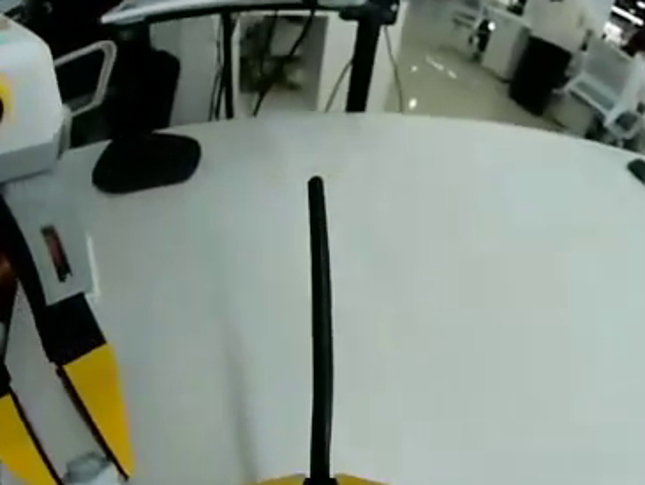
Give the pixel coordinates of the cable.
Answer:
(319,316)

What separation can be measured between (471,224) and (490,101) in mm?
3064

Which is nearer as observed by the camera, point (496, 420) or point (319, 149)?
point (496, 420)

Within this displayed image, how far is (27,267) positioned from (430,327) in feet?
0.73

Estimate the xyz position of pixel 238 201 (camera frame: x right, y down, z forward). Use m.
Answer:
(-0.066, -0.033, 0.292)

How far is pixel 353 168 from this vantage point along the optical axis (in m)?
0.35

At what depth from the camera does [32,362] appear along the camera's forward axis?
0.17 metres

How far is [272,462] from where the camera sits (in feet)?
0.52

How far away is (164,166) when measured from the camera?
29.3 cm

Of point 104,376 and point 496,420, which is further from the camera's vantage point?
point 496,420

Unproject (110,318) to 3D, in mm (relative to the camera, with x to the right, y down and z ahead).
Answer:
(-132, 44, 202)

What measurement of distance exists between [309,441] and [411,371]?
0.07 metres

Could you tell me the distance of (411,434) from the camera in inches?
6.99

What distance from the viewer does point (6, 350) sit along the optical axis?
179 millimetres

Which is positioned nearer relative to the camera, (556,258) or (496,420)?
(496,420)

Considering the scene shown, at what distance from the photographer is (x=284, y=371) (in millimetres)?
196

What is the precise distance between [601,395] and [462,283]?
0.14 meters

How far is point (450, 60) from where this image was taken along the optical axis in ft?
11.40
